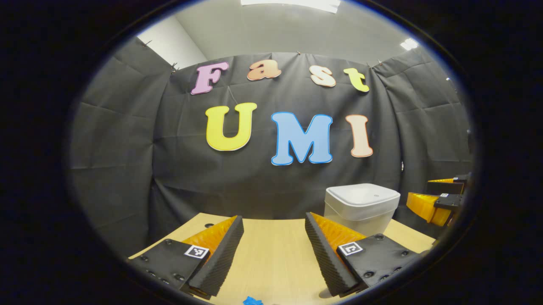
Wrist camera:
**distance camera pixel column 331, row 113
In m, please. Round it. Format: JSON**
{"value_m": 0.74}

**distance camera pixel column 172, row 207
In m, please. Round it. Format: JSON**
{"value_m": 0.73}

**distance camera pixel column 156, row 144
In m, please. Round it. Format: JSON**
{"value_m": 0.74}

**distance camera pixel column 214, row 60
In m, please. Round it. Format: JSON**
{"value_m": 0.76}

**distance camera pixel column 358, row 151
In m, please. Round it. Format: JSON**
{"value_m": 0.69}

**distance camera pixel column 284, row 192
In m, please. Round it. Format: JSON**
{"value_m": 0.74}

